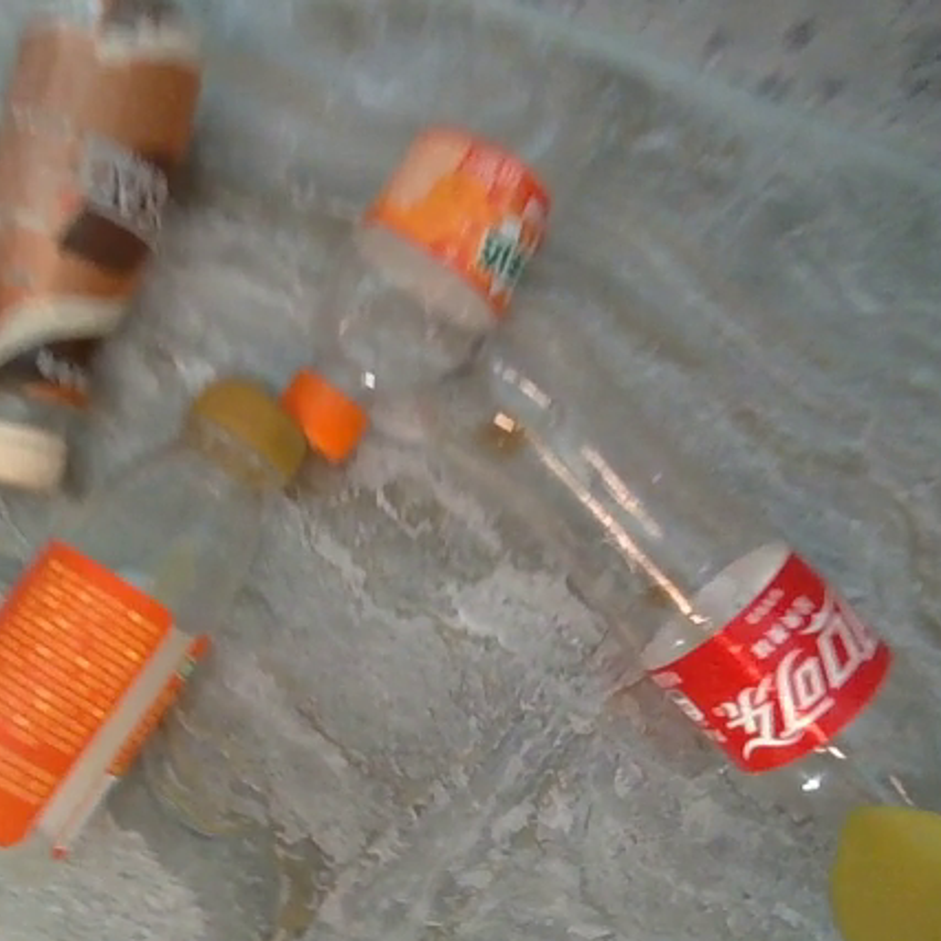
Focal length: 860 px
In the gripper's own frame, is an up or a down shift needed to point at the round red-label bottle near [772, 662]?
down

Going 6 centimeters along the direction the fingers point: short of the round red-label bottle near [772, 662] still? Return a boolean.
true

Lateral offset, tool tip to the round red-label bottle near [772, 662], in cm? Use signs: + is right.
+10.9

